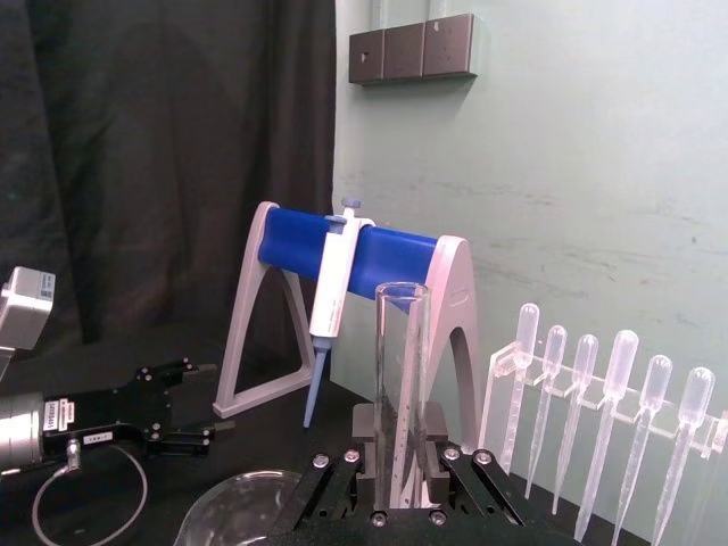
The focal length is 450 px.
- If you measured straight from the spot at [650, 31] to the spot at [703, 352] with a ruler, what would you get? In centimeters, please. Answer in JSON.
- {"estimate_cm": 44}
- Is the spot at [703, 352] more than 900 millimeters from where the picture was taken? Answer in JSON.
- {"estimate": false}
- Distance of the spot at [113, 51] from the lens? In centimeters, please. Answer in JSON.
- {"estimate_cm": 69}
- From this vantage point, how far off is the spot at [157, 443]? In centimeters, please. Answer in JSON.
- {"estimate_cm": 39}
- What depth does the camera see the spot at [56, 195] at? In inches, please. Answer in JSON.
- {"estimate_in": 26}
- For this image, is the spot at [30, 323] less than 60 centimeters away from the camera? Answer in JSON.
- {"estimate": true}
